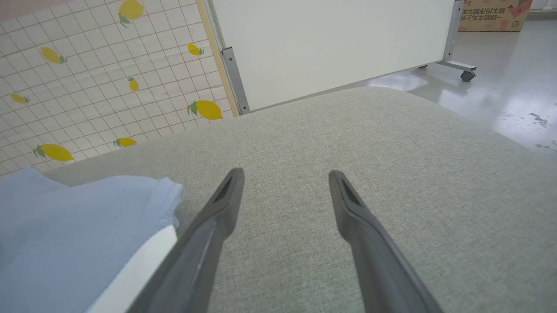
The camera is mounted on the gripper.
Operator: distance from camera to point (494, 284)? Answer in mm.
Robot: It's roughly 116mm from the lens.
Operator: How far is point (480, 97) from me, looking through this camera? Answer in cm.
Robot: Roughly 91.6cm from the viewpoint.
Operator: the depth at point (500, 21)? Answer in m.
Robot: It's about 1.623m away.
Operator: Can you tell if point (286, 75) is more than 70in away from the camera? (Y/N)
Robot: N.
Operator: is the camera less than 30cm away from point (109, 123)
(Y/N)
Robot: N.
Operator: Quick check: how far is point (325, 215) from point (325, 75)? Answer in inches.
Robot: roughly 39.2in
